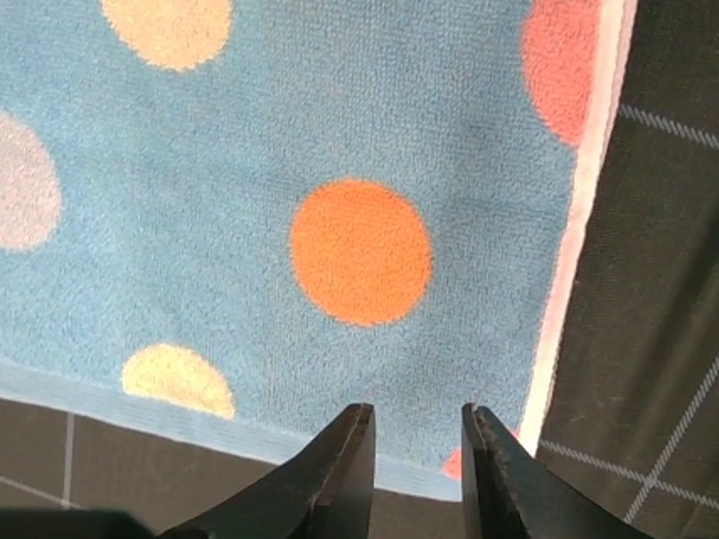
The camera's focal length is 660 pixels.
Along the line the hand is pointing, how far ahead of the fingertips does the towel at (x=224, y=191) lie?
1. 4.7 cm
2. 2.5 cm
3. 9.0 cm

3.

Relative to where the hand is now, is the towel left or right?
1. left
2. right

1.

